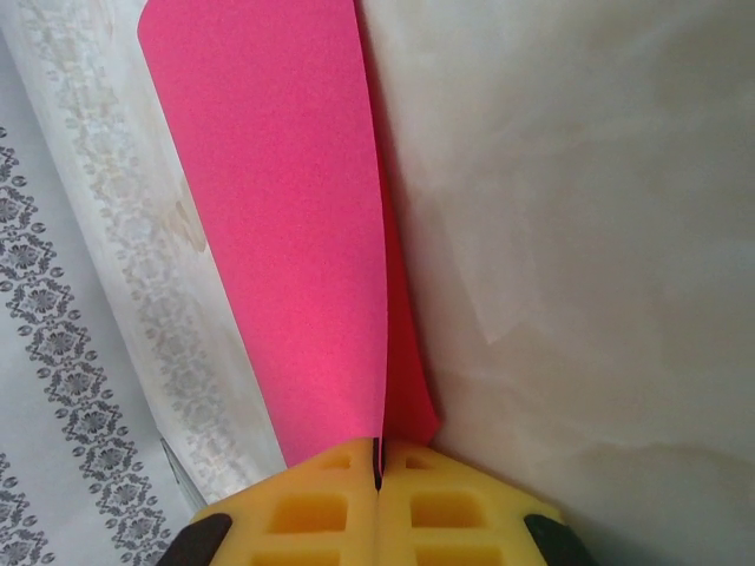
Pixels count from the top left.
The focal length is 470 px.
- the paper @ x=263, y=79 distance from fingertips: 3.1 inches
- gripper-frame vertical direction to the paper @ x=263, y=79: up
